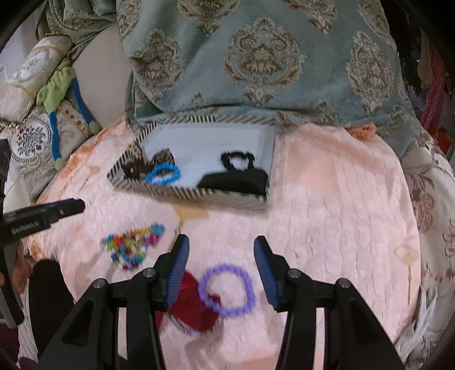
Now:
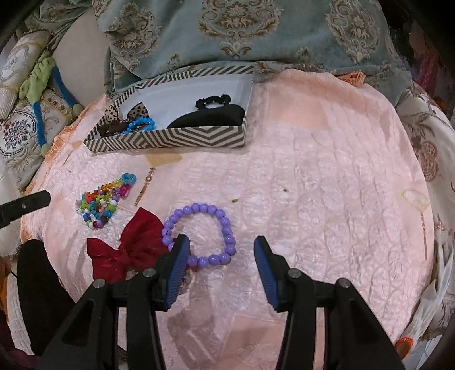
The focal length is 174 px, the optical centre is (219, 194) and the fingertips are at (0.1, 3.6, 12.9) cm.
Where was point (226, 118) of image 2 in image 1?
[252, 186]
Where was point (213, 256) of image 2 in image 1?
[237, 306]
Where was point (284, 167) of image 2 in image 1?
[297, 234]
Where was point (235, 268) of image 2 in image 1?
[254, 317]
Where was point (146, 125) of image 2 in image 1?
[171, 172]
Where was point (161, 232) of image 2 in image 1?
[198, 289]
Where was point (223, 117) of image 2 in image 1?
[250, 185]
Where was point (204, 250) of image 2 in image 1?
[229, 301]
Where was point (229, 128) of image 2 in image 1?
[255, 198]
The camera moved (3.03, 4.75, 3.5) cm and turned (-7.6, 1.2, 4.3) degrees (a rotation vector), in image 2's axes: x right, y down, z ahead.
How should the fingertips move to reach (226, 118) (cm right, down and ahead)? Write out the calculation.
Match in image 1: (252, 186)
Lens distortion: too large to triangulate
Estimated depth ≈ 20.0 cm
Right of the camera ≈ 0.8 cm
Down from the camera ≈ -9.4 cm
From the fingertips = (right, down, depth) − fingertips = (0.8, -9.4, 20.0) − (0.1, 3.6, 12.9) = (0.7, -13.0, 7.1) cm
If I closed now, would that point be between the fingertips? no
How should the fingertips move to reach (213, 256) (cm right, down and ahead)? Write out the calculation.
Match in image 1: (237, 306)
Lens distortion: too large to triangulate
Estimated depth ≈ 13.7 cm
Right of the camera ≈ -0.6 cm
Down from the camera ≈ 5.1 cm
From the fingertips = (right, down, depth) − fingertips = (-0.6, 5.1, 13.7) − (0.1, 3.6, 12.9) = (-0.7, 1.5, 0.8) cm
If I closed now, would that point be between the fingertips? maybe
